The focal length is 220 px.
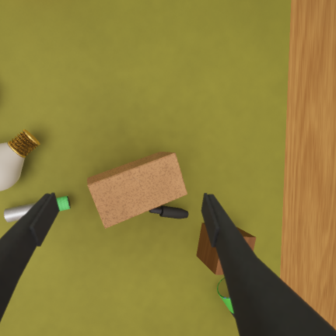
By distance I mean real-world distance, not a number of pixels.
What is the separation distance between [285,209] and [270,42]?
0.551 ft

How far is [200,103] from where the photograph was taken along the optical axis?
203 mm

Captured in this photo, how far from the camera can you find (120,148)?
181 millimetres

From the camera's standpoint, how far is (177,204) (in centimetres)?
20.5

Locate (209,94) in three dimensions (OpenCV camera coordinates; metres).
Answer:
(0.036, -0.065, 0.206)

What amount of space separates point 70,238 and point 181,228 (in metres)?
0.099

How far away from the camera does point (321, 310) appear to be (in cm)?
29.2

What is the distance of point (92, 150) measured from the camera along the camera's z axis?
17.4 cm

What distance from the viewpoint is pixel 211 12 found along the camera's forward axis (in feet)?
0.653

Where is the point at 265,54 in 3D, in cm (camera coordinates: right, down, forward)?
(9.0, -10.5, 22.2)

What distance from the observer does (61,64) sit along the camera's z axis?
0.161m

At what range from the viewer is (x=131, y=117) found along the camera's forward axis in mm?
182

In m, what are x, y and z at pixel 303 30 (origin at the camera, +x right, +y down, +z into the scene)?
(0.129, -0.132, 0.235)

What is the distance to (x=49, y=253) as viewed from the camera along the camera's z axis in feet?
0.552

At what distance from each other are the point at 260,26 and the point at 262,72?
0.126ft
